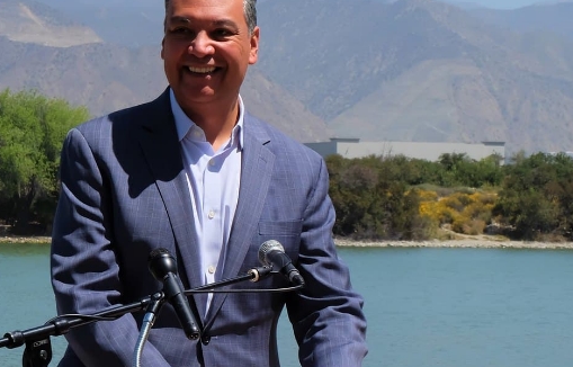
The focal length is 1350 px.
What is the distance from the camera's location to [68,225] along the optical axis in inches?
119

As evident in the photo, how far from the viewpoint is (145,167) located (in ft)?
10.3

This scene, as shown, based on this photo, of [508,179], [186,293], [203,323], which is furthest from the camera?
[508,179]

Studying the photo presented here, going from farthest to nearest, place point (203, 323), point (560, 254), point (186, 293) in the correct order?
1. point (560, 254)
2. point (203, 323)
3. point (186, 293)

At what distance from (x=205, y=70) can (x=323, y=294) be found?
599 millimetres

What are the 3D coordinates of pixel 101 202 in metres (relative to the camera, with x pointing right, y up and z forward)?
(-0.42, -0.04, 3.08)

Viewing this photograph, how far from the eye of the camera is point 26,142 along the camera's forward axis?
49.3 metres

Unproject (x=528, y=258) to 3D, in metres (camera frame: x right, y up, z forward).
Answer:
(7.98, -2.47, 44.74)

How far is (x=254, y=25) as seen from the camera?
317cm

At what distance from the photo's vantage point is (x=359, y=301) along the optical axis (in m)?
3.25

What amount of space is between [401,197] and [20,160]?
14290mm

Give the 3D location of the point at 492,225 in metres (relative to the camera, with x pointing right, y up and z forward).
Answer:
(8.06, -1.65, 53.01)

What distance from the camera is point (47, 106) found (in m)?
51.3

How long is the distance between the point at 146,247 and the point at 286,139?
0.52 meters

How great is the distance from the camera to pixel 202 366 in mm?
3081

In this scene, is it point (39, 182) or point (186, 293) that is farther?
point (39, 182)

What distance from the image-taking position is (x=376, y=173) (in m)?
52.8

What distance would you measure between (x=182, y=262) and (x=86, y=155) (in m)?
0.34

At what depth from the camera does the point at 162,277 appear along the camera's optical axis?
2531mm

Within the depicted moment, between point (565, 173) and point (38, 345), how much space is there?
2272 inches

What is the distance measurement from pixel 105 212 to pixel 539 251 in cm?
4594

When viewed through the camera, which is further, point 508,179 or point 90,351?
point 508,179

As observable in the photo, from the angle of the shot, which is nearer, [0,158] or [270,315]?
[270,315]
